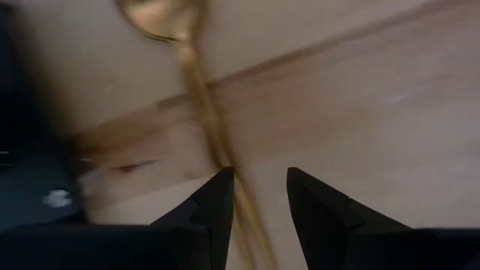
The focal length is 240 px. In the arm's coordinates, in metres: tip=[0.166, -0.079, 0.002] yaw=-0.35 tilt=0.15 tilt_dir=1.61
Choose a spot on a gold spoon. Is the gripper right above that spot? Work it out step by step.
Gold spoon: pixel (166, 19)
Spot straight below the gripper: (263, 166)
Error right in the picture ~ -0.046 m
Error up in the picture ~ 0.073 m
Picture right, in the arm's axes = (cos(yaw), sin(yaw)) = (cos(-0.35), sin(-0.35)) = (0.939, -0.343)
Picture up, in the arm's axes = (-sin(yaw), cos(yaw)) = (0.343, 0.939)
Move = error right * picture right + error up * picture up = -0.046 * (0.939, -0.343) + 0.073 * (0.343, 0.939) = (-0.018, 0.084) m
Target = tip + move = (0.166, -0.079) + (-0.018, 0.084) = (0.148, 0.005) m
Distance to move = sqrt((-0.018)**2 + 0.084**2) = 0.086 m
Lined up (within 0.02 m)? 0.086 >= 0.02, so no
